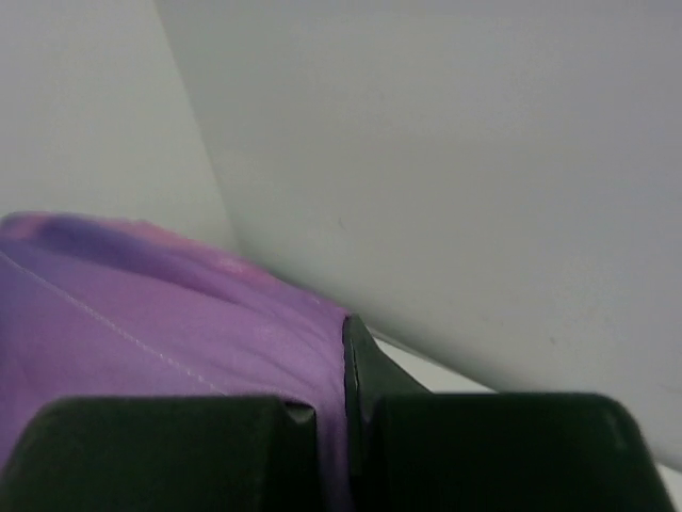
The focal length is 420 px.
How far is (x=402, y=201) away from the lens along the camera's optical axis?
617 millimetres

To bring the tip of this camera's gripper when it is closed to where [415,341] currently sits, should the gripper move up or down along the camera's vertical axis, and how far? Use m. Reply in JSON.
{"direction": "down", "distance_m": 0.122}

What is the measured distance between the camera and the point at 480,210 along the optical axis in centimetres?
54.1

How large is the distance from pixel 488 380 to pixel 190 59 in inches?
30.76

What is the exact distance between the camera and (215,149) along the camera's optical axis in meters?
0.859

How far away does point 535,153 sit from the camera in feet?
1.482

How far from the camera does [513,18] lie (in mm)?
391

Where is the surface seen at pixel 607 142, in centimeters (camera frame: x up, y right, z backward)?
(12.2, 25.8, -40.0)

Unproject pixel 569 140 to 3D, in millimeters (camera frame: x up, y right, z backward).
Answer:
(130, 231, -421)

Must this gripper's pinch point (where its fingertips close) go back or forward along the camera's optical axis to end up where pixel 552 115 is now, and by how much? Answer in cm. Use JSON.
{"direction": "forward", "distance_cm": 27.0}

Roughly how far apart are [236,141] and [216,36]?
0.187 meters

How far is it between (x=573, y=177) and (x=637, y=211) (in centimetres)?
7.0

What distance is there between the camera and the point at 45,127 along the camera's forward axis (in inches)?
25.54

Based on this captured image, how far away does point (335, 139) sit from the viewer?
2.073 feet

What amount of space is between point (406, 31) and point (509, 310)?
15.76 inches

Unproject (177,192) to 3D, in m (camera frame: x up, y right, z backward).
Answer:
(0.155, -0.350, -0.867)

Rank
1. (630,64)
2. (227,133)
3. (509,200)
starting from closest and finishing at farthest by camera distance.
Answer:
(630,64), (509,200), (227,133)

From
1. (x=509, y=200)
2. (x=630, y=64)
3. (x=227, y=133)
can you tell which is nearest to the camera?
(x=630, y=64)

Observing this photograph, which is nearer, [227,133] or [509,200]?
[509,200]

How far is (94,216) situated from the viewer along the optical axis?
75.5 cm

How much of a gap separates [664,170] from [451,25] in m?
0.254

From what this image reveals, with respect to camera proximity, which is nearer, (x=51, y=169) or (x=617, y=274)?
(x=617, y=274)

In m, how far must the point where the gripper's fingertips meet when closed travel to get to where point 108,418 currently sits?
0.118

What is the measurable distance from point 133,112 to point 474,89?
0.605 metres

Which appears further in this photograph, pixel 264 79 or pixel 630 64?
pixel 264 79

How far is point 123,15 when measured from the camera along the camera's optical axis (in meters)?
0.673

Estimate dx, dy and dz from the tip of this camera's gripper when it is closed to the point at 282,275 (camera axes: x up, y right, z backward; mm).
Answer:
(0, -145, -845)
